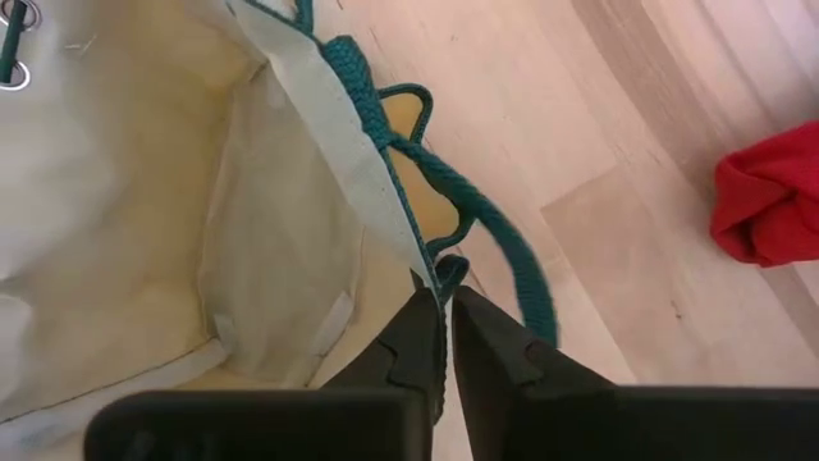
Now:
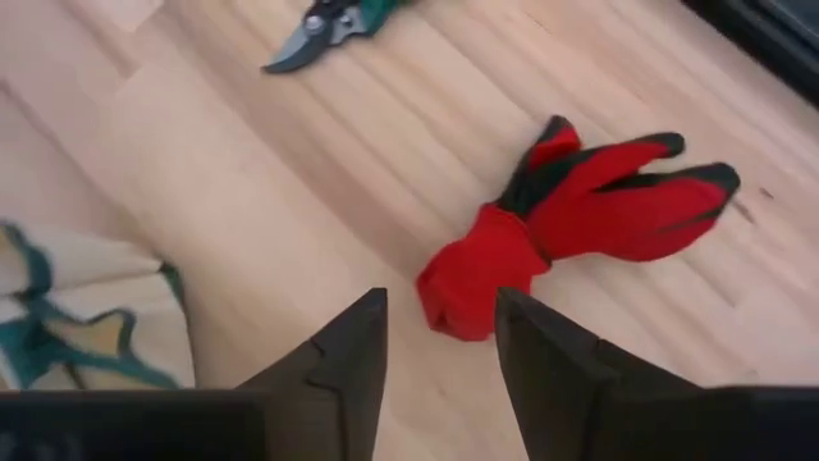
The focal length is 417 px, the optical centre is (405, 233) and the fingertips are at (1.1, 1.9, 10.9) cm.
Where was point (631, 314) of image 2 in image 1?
out of view
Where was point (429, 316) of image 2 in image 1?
[718, 218]
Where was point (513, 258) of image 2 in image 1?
out of view
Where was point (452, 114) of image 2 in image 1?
out of view
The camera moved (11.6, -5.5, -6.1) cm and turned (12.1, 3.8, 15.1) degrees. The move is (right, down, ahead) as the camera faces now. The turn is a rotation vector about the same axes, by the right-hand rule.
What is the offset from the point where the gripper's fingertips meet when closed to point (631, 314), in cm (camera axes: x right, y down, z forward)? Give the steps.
Match in image 1: out of view, so can't triangulate
Depth ≈ 26.7 cm
Right of the camera = (x − centre x) × depth ÷ focal length = (631 − 405) × 26.7 ÷ 417 = 14.5 cm
Down from the camera = (y − centre y) × depth ÷ focal length = (314 − 233) × 26.7 ÷ 417 = 5.2 cm
From the fingertips = (right, down, depth) − fingertips = (14.5, 5.2, 26.7) − (1.1, 1.9, 10.9) = (13.4, 3.3, 15.8) cm
Between the fingers? no
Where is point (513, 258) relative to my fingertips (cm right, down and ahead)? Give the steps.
Match in image 1: out of view, so can't triangulate
Depth ≈ 22.1 cm
Right of the camera = (x − centre x) × depth ÷ focal length = (513 − 405) × 22.1 ÷ 417 = 5.7 cm
Down from the camera = (y − centre y) × depth ÷ focal length = (258 − 233) × 22.1 ÷ 417 = 1.3 cm
From the fingertips = (right, down, depth) − fingertips = (5.7, 1.3, 22.1) − (1.1, 1.9, 10.9) = (4.6, -0.6, 11.2) cm
Between the fingers? no
